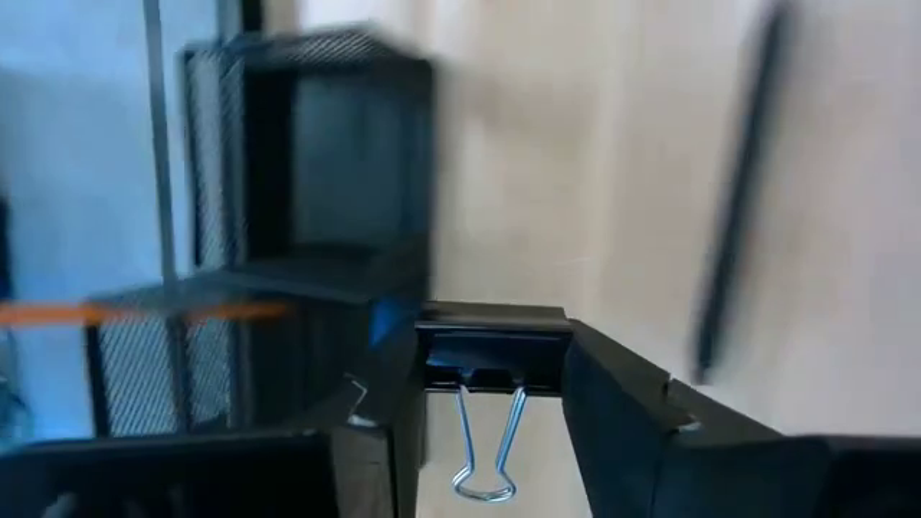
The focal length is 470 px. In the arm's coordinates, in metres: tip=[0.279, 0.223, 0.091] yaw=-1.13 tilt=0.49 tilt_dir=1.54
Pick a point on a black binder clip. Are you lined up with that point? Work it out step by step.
Black binder clip: at (494, 359)
Spot straight below the gripper: (506, 344)
Error right in the picture: about 0.002 m
Error up in the picture: about 0.000 m
Picture right, in the arm's axes = (cos(yaw), sin(yaw)) = (cos(-1.13), sin(-1.13)) = (0.427, -0.904)
Picture up, in the arm's axes = (-sin(yaw), cos(yaw)) = (0.904, 0.427)
Move = error right * picture right + error up * picture up = 0.002 * (0.427, -0.904) + 0.000 * (0.904, 0.427) = (0.001, -0.002) m
New position = tip + move = (0.279, 0.223) + (0.001, -0.002) = (0.280, 0.221) m
Length of the move = sqrt(0.001^2 + (-0.002)^2) = 0.002 m
Lined up (within 0.02 m)? 0.002 < 0.02, so yes
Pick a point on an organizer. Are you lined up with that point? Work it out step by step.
Organizer: at (311, 158)
Spot straight below the gripper: (506, 344)
Error right in the picture: about -0.146 m
Error up in the picture: about 0.056 m
Picture right, in the arm's axes = (cos(yaw), sin(yaw)) = (cos(-1.13), sin(-1.13)) = (0.427, -0.904)
Picture up, in the arm's axes = (-sin(yaw), cos(yaw)) = (0.904, 0.427)
Move = error right * picture right + error up * picture up = -0.146 * (0.427, -0.904) + 0.056 * (0.904, 0.427) = (-0.012, 0.156) m
New position = tip + move = (0.279, 0.223) + (-0.012, 0.156) = (0.267, 0.379) m
Length of the move = sqrt((-0.012)^2 + 0.156^2) = 0.156 m
Lined up (within 0.02 m)? 0.156 >= 0.02, so no
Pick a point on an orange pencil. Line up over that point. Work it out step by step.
Orange pencil: at (58, 314)
Spot straight below the gripper: (506, 344)
Error right in the picture: about -0.161 m
Error up in the picture: about -0.006 m (measured in the arm's xy plane; from this camera angle, the point appears above the landing spot)
Picture right, in the arm's axes = (cos(yaw), sin(yaw)) = (cos(-1.13), sin(-1.13)) = (0.427, -0.904)
Picture up, in the arm's axes = (-sin(yaw), cos(yaw)) = (0.904, 0.427)
Move = error right * picture right + error up * picture up = -0.161 * (0.427, -0.904) + (-0.006) * (0.904, 0.427) = (-0.074, 0.143) m
New position = tip + move = (0.279, 0.223) + (-0.074, 0.143) = (0.205, 0.366) m
Length of the move = sqrt((-0.074)^2 + 0.143^2) = 0.161 m
Lined up before the move (within 0.02 m)? 0.161 >= 0.02, so no
